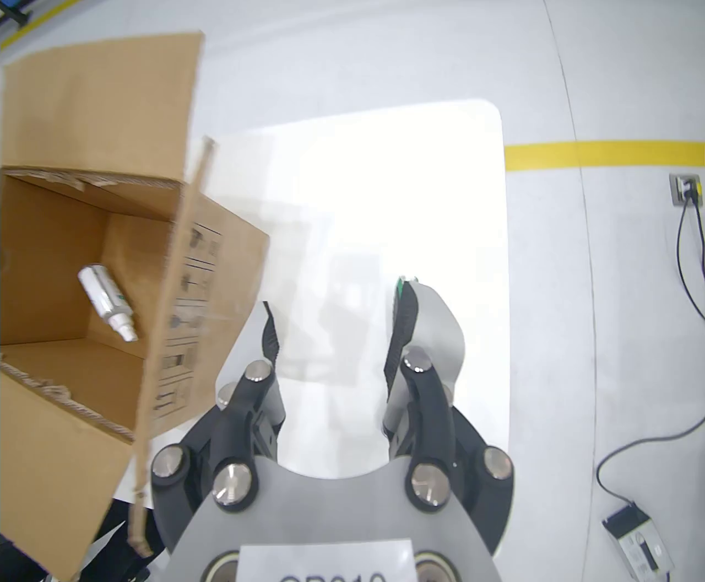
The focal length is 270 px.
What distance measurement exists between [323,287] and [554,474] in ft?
3.172

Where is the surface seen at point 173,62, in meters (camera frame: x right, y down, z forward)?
(-0.136, -0.200, 0.204)

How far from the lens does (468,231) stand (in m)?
0.320

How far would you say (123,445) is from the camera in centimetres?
23.6

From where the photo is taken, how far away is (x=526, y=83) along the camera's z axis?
864 mm

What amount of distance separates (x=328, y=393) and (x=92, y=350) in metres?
0.373

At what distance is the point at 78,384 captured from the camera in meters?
0.310

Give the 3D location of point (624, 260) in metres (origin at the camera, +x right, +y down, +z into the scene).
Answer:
(0.908, -0.131, 0.771)

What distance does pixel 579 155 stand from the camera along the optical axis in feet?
2.692

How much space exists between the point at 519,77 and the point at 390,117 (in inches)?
38.55

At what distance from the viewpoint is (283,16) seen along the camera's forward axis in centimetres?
108.0

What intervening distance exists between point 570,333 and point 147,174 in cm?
106.8

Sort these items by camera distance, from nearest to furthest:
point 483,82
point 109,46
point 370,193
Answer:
point 109,46, point 370,193, point 483,82

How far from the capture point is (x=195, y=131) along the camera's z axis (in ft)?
3.737

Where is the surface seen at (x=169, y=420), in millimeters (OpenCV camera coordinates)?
(-170, 120, 272)

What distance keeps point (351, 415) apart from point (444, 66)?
1250 mm

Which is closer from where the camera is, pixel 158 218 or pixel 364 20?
pixel 158 218

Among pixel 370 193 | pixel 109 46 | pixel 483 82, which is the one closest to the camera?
pixel 109 46

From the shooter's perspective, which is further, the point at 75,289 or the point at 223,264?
the point at 75,289

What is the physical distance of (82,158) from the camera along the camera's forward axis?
0.766 feet

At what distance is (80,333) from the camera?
0.437m

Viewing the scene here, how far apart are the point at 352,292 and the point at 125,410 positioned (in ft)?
0.933

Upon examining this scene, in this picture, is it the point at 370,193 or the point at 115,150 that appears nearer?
the point at 115,150
